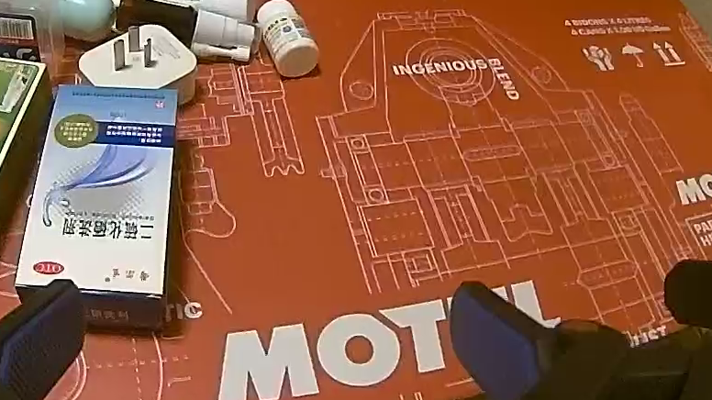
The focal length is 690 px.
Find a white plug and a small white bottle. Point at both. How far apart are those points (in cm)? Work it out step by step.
White plug: pixel (139, 66), depth ≈ 37.7 cm
Small white bottle: pixel (287, 35), depth ≈ 40.6 cm
Gap across the image ≈ 8.5 cm
Depth gap = 40.6 - 37.7 = 2.9 cm
Straight-line distance = √(gap across the image² + depth gap²) = √(8.5² + 2.9²) = 9.0 cm
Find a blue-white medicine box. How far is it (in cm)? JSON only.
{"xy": [103, 183], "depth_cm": 30.7}
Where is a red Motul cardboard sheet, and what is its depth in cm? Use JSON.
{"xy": [471, 127], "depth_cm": 40.4}
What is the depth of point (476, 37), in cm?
46.3
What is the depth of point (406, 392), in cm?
29.3
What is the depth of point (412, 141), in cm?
39.4
